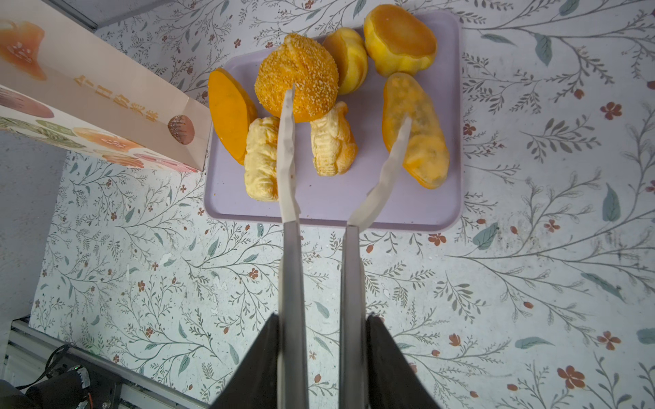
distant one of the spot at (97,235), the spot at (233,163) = the spot at (97,235)
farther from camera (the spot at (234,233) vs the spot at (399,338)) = the spot at (234,233)
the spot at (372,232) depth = 29.6 centimeters
